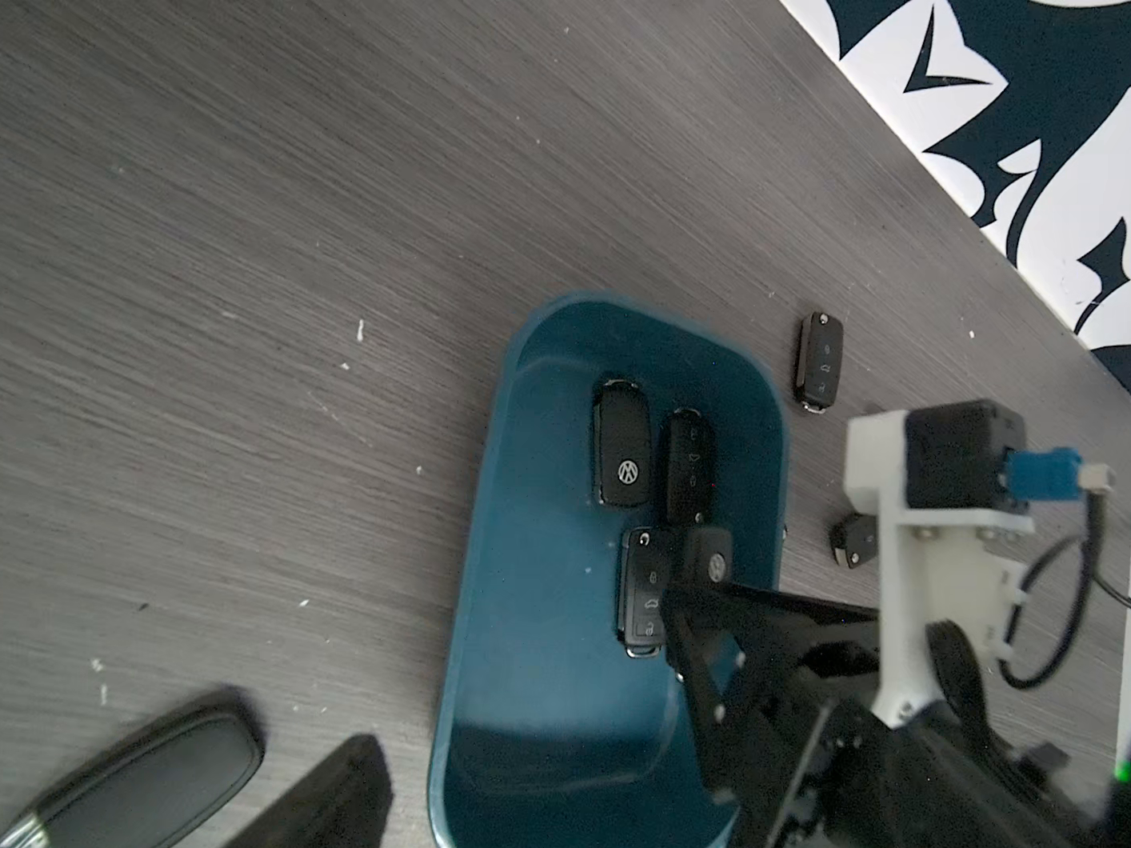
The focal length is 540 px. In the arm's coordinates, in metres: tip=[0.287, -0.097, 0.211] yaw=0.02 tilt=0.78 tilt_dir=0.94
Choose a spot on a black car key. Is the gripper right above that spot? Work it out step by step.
Black car key: pixel (817, 378)
Going straight down, the gripper lands at: (458, 643)
Gap right in the image ≈ 0.262 m
Gap up in the image ≈ 0.144 m
Image right, in the arm's axes = (cos(yaw), sin(yaw)) = (cos(0.02), sin(0.02)) = (1.000, 0.020)
Image up, in the arm's axes = (-sin(yaw), cos(yaw)) = (-0.020, 1.000)
Move = gap right × image right + gap up × image up = 0.262 × (1.000, 0.020) + 0.144 × (-0.020, 1.000) = (0.259, 0.149) m
New position = tip + move = (0.287, -0.097) + (0.259, 0.149) = (0.546, 0.052) m
Length of the move = √(0.259² + 0.149²) = 0.299 m
Lined up (within 0.02 m)? 0.299 ≥ 0.02, so no
